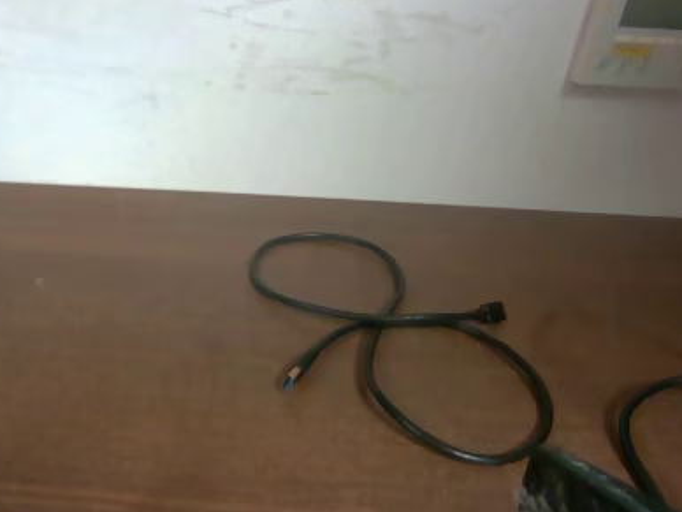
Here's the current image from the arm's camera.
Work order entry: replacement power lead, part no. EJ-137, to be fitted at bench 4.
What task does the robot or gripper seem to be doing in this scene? Handling a cable
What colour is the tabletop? Brown
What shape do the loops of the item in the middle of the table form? They form a rough figure eight.
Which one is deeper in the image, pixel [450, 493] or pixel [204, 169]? pixel [204, 169]
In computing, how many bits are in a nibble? Four
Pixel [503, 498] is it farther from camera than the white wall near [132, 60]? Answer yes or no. no
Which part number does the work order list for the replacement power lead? EJ-137
